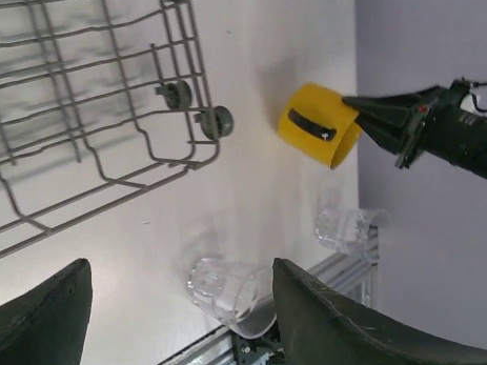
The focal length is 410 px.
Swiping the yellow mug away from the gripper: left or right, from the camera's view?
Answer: right
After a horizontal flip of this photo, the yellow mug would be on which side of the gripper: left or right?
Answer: left
